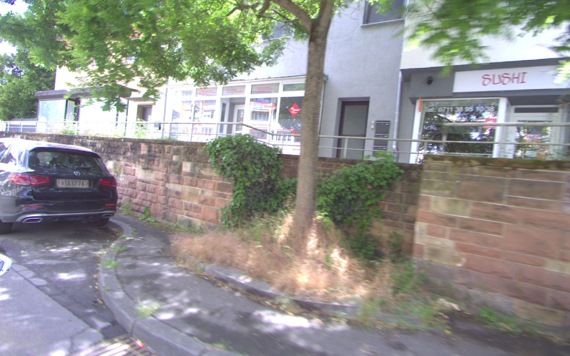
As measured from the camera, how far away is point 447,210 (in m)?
3.81

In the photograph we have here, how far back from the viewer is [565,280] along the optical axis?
3.20m

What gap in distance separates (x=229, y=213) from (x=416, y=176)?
11.6 ft

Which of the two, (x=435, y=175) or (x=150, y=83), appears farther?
(x=435, y=175)

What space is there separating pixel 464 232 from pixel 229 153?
12.5 ft

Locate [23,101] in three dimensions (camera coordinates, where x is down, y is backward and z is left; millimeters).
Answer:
(-5284, -19051, 17122)

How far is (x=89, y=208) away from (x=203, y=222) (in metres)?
2.07

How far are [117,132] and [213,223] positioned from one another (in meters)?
4.75

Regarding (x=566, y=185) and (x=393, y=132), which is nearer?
(x=566, y=185)

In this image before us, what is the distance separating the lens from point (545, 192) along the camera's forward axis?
334 centimetres

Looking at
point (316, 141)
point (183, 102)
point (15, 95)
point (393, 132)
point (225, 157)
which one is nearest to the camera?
point (316, 141)

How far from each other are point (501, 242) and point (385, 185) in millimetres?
2062

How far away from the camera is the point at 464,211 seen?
12.2 feet

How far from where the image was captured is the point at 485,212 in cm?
360

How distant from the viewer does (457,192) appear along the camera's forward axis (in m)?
3.78

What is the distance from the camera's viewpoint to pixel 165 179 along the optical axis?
6.72 m

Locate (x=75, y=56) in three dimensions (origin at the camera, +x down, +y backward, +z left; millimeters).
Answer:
(-1174, -2752, 1983)

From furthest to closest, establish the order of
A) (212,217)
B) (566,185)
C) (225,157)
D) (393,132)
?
(393,132), (212,217), (225,157), (566,185)

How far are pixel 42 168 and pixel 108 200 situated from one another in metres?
1.16

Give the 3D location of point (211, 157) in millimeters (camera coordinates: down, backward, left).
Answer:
(-551, -5835, 1491)

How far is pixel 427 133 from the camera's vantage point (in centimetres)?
1202

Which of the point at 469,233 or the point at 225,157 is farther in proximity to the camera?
the point at 225,157

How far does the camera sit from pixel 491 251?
3559mm
